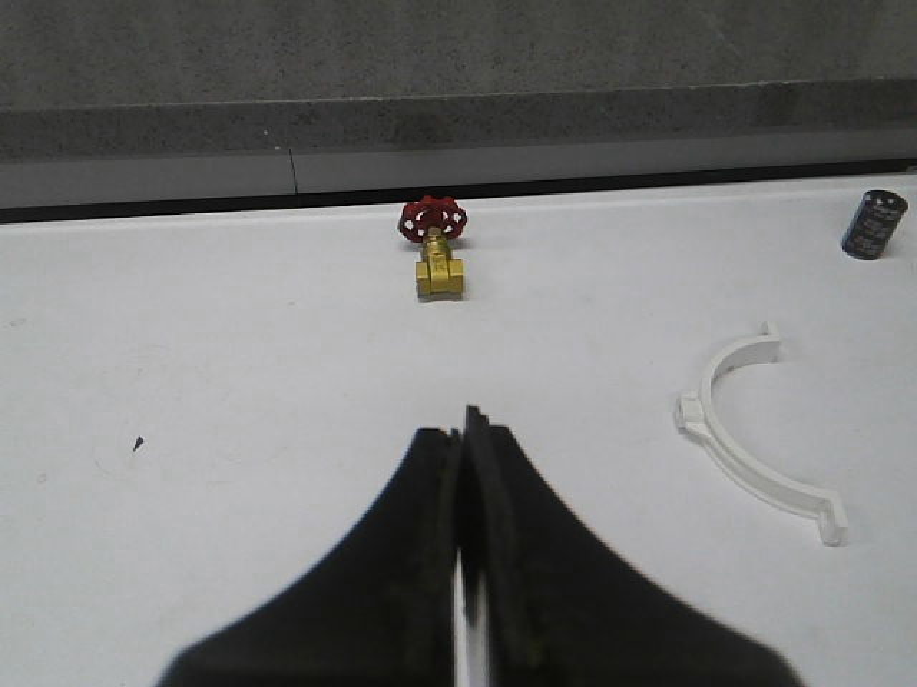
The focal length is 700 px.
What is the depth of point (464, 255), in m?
0.543
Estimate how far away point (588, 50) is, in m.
0.579
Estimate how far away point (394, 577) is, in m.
0.074
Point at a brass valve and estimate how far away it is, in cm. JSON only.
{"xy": [431, 222], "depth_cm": 52.9}
